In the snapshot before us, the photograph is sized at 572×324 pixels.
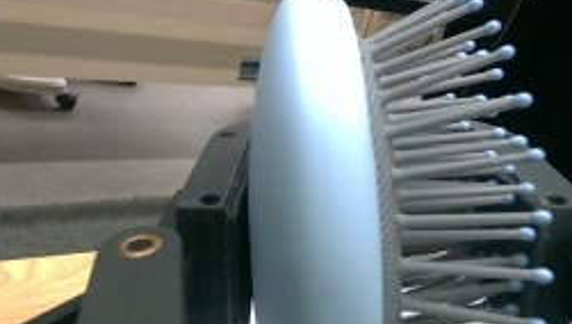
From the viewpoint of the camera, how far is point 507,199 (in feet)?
0.272

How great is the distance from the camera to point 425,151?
9.0 centimetres

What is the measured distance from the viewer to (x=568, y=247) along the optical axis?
80 millimetres

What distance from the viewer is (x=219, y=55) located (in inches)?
53.25

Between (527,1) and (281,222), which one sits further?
(527,1)

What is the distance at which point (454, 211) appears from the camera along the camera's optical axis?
0.287 feet

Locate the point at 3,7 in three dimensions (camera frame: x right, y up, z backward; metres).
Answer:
(-0.621, 0.340, -1.090)

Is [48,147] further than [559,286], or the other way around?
[48,147]

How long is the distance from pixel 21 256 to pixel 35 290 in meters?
0.937

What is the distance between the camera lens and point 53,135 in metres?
1.564

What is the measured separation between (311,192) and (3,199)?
1410 mm

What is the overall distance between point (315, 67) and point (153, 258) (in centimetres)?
3.7

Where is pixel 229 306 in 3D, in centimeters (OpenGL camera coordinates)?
(-0.9, -2.4, -8.4)

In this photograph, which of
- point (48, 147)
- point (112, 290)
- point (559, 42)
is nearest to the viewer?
point (112, 290)

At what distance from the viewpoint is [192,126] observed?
1815 millimetres

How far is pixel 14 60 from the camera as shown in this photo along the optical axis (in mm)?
1166

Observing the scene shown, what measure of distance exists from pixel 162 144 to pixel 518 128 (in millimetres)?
1119

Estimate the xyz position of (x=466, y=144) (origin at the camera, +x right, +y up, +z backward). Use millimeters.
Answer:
(34, 3, -91)

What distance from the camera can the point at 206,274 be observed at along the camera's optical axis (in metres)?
0.083

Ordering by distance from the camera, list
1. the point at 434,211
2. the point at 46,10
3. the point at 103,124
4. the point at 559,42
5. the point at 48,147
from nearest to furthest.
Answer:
the point at 434,211 < the point at 46,10 < the point at 559,42 < the point at 48,147 < the point at 103,124

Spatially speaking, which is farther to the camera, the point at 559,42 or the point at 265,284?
the point at 559,42

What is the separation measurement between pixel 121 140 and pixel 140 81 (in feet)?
1.238
